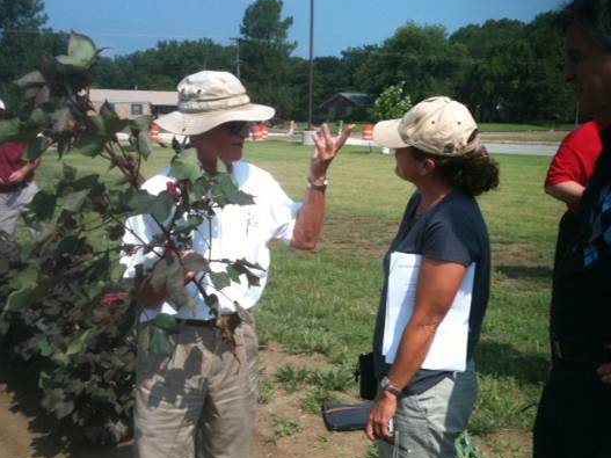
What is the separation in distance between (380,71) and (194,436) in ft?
54.5

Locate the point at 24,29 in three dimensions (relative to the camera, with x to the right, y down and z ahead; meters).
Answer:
(-19.45, -13.83, 52.76)

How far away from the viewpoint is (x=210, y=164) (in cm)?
258

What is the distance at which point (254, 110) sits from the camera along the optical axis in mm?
2525

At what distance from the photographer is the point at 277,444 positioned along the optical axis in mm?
3973

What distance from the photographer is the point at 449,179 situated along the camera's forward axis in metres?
2.27

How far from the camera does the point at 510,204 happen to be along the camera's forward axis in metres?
14.4

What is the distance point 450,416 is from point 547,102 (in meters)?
14.8

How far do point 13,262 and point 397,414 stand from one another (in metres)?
3.83

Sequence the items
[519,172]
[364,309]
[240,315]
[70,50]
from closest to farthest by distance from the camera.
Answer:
1. [70,50]
2. [240,315]
3. [364,309]
4. [519,172]

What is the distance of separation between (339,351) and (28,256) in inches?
130

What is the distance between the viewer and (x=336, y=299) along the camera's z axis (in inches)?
262

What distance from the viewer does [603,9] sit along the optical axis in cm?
171

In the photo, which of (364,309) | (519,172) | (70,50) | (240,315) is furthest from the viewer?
(519,172)

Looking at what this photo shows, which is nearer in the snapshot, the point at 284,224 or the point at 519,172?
the point at 284,224

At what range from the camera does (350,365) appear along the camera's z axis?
4.87m

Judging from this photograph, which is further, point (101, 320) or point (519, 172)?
point (519, 172)

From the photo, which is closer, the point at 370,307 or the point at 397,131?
the point at 397,131

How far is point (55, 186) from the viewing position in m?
2.19

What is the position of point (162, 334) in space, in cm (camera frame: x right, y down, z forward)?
(-42, 31, 223)

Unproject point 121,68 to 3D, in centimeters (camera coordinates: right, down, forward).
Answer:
(-575, -499, 2369)

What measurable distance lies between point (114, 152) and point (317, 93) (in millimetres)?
35072

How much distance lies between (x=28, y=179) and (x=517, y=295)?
4791 mm
